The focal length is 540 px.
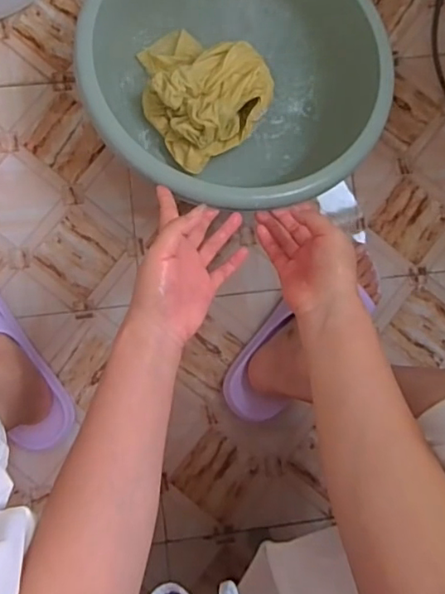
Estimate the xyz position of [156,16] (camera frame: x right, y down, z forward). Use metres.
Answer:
(-0.082, -0.347, 0.638)

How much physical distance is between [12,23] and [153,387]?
1.730 ft

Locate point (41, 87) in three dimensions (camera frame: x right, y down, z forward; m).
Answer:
(-0.234, -0.272, 0.666)

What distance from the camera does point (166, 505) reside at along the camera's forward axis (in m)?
0.712

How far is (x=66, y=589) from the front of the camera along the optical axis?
34.9 centimetres

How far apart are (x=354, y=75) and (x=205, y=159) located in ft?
0.650

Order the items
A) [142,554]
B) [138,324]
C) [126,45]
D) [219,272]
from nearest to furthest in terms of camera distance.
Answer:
[142,554] < [138,324] < [219,272] < [126,45]

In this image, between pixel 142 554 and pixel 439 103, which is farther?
pixel 439 103

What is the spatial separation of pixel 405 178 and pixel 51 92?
1.597 ft

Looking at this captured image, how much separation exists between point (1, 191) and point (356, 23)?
474 mm

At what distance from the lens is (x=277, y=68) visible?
0.680m

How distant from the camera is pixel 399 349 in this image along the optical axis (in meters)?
0.753

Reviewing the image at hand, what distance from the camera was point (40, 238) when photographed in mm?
675

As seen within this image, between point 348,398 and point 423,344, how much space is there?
373mm

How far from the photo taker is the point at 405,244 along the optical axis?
2.467ft

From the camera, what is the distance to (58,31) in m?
0.666

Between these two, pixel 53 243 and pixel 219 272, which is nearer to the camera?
pixel 219 272

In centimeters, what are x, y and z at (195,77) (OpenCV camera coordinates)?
(-3.1, -25.4, 60.5)

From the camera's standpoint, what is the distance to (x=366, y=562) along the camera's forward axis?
38.5 cm

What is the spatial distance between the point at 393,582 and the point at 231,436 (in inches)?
14.43

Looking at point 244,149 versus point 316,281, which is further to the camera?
point 244,149

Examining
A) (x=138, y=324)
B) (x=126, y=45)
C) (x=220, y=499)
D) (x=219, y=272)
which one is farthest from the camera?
(x=220, y=499)

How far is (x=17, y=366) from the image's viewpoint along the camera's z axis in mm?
585
